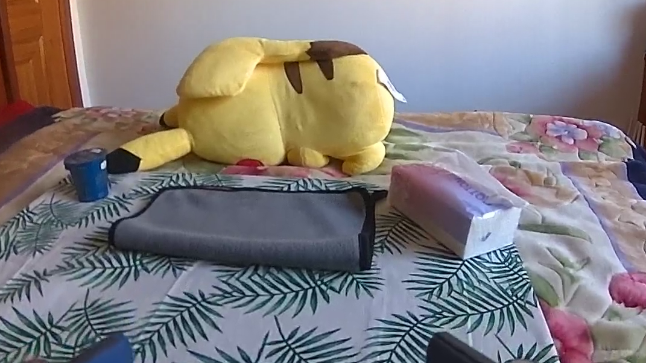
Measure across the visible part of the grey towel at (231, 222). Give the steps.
Real span ≈ 30.9 cm
Edge pixels: (126, 217), (374, 230)
Span in pixels = √((374 − 126)² + (230 − 217)²) = 248 px
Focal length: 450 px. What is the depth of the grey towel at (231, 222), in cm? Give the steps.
Depth = focal length × real span / span in pixels = 450 × 30.9 / 248 = 56.1 cm
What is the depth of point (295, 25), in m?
1.63
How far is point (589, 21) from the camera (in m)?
1.29
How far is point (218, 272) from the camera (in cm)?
46.0
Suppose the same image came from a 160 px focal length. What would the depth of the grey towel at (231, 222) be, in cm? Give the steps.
Depth = focal length × real span / span in pixels = 160 × 30.9 / 248 = 19.9 cm
